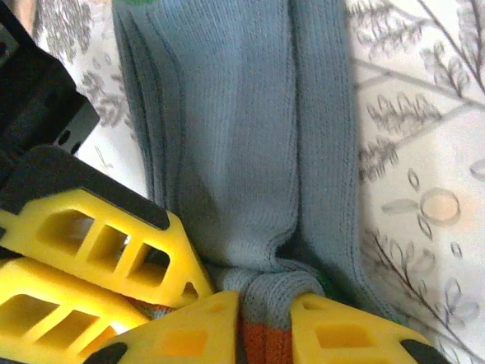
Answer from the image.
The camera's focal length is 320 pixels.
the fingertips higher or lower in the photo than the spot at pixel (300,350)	higher
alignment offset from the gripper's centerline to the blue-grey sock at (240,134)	left by 0.7 centimetres, up by 4.1 centimetres
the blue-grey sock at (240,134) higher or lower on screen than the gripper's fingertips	higher
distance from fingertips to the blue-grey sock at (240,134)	5.4 centimetres
